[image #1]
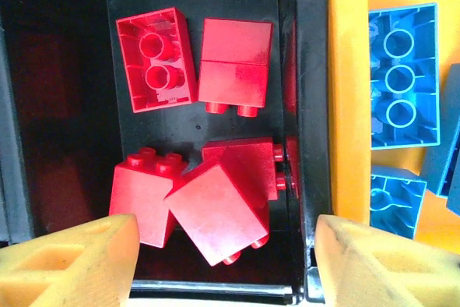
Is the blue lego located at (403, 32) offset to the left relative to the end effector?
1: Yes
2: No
2
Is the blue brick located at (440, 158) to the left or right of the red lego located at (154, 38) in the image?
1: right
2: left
1
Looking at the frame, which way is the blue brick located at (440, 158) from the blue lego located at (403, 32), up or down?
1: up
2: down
2
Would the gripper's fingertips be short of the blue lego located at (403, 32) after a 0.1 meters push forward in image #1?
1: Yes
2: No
2
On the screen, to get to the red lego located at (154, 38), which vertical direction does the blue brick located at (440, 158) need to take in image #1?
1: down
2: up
2
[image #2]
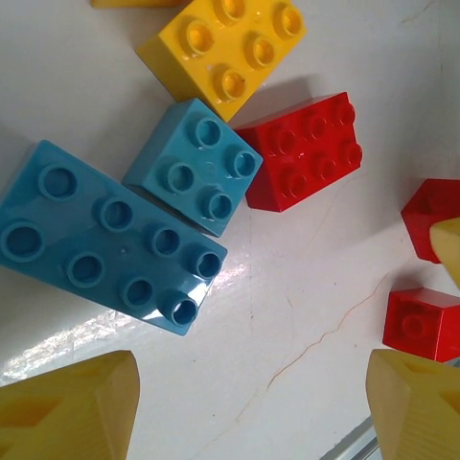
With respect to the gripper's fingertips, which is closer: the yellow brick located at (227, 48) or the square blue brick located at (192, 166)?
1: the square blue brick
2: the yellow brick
1
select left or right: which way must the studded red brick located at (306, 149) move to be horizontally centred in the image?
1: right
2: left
2
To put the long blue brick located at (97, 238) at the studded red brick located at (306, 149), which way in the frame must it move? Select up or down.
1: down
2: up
2
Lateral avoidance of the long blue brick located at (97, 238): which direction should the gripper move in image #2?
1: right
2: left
1
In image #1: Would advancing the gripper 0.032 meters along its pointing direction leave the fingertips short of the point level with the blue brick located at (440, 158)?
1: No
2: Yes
2
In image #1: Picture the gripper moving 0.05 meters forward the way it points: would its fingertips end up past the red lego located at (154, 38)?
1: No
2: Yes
1
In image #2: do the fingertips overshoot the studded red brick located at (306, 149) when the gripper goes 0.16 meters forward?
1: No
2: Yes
2
